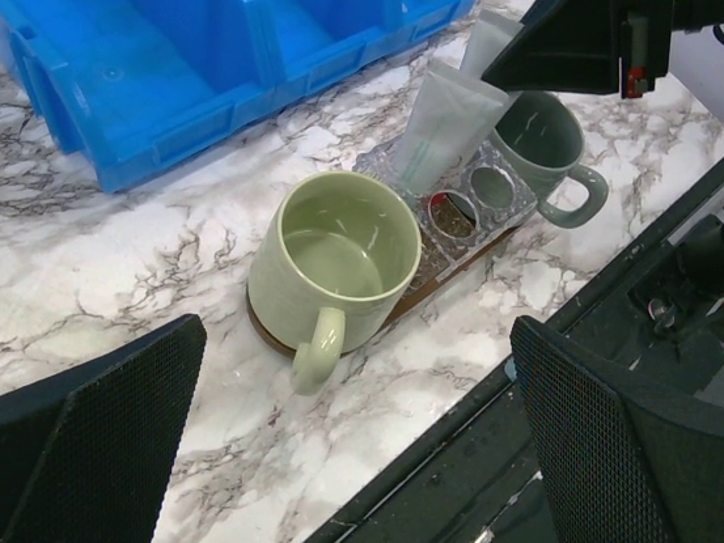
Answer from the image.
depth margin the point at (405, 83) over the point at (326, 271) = 161 millimetres
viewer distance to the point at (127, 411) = 108 millimetres
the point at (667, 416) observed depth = 74 millimetres
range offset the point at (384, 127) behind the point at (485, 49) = 203 millimetres
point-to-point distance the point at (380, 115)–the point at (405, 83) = 61 millimetres
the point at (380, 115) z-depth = 515 millimetres
